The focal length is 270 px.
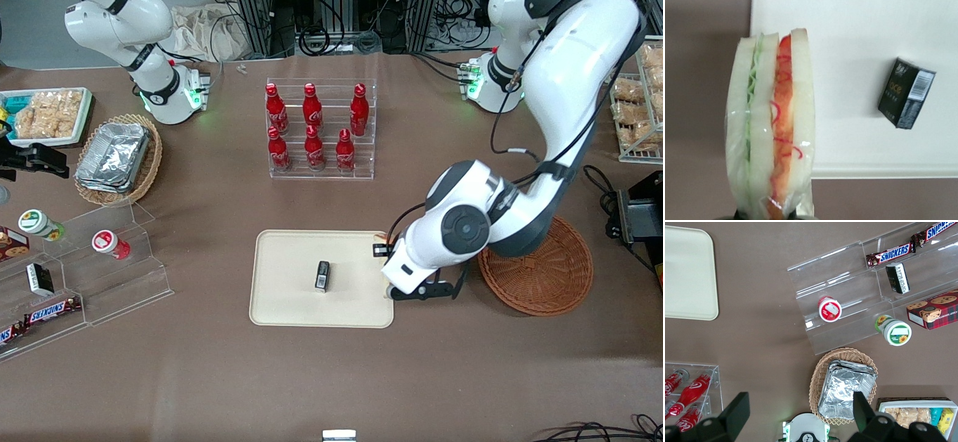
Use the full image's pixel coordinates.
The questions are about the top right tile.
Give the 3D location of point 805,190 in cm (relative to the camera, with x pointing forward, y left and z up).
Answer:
(13.0, 0.3, -3.8)

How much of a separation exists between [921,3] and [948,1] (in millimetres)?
34

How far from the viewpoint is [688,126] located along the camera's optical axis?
0.331m

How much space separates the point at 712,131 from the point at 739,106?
0.222 metres

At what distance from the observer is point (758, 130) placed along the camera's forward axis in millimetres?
129

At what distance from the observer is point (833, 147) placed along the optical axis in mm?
377

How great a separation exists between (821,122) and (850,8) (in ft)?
0.476

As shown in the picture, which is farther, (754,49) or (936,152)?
(936,152)

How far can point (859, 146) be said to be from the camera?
0.384 m

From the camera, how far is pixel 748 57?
0.154 metres

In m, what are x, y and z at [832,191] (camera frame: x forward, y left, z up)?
(0.410, -0.031, -0.120)

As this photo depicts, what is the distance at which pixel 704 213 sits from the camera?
38.6 cm

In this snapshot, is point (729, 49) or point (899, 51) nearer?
point (729, 49)

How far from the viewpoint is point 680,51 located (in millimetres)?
294

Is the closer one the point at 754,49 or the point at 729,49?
the point at 754,49

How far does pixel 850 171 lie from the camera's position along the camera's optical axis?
1.302 feet

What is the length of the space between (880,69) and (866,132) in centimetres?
8.9
